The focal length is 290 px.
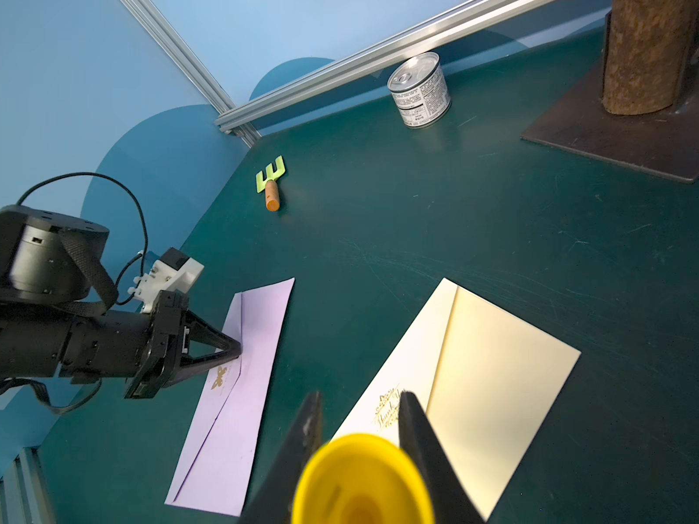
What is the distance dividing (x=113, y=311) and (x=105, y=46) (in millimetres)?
569

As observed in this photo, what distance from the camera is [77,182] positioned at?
530 millimetres

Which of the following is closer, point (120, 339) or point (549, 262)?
point (549, 262)

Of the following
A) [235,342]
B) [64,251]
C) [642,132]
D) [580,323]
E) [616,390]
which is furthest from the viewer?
[235,342]

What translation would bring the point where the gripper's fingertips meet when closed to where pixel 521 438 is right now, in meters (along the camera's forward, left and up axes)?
(0.097, -0.105, -0.060)

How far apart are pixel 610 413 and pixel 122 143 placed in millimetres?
790

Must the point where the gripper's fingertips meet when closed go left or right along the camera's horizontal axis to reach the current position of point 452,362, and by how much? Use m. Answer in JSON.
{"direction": "right", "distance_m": 0.077}

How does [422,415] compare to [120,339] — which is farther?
[120,339]

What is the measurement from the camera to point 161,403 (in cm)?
40.0

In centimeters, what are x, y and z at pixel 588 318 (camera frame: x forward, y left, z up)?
(20.9, -17.0, -3.7)

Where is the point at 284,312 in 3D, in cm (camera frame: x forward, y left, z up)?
(37.1, 8.1, -5.8)

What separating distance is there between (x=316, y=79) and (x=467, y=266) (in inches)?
17.83

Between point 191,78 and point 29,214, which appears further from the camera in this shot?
point 191,78

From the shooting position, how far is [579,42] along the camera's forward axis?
0.363 m

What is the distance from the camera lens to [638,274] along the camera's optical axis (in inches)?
8.16

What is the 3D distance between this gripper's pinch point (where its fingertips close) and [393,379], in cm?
16.9

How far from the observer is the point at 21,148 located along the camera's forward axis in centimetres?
47.1

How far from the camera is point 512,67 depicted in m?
0.405

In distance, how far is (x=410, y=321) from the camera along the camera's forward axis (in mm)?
278

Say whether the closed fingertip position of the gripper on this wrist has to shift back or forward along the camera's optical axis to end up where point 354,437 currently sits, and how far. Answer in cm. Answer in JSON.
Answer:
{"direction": "back", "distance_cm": 3.1}

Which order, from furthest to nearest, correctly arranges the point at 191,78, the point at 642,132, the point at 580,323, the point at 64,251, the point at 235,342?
the point at 191,78 → the point at 235,342 → the point at 642,132 → the point at 64,251 → the point at 580,323

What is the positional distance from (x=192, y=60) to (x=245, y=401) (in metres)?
0.708

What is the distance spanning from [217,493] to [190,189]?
582mm

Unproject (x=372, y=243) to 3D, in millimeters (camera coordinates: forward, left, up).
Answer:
(358, -29, 23)

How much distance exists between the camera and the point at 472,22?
0.385 m

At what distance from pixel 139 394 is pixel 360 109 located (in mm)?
548

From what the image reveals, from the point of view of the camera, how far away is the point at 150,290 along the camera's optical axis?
31.2cm
